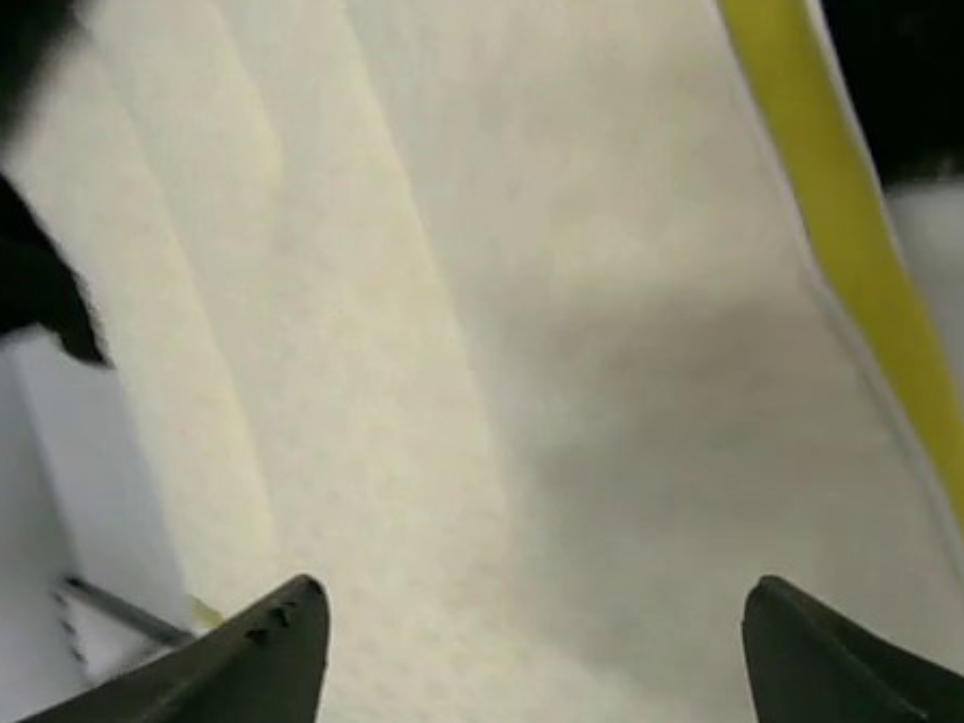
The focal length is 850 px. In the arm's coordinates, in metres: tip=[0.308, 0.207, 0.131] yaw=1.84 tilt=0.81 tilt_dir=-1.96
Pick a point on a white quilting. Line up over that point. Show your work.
White quilting: pixel (429, 229)
Going straight down, the gripper lands at: (752, 452)
Offset right in the picture ~ -0.100 m
Offset up in the picture ~ 0.048 m
Picture right, in the arm's axes = (cos(yaw), sin(yaw)) = (cos(1.84), sin(1.84)) = (-0.266, 0.964)
Picture up, in the arm's axes = (-sin(yaw), cos(yaw)) = (-0.964, -0.266)
Move = offset right * picture right + offset up * picture up = -0.100 * (-0.266, 0.964) + 0.048 * (-0.964, -0.266) = (-0.020, -0.109) m
Target = tip + move = (0.308, 0.207) + (-0.020, -0.109) = (0.288, 0.098) m
Distance to move = sqrt((-0.020)**2 + (-0.109)**2) = 0.111 m
Lined up before moving (within 0.02 m)? 0.111 >= 0.02, so no
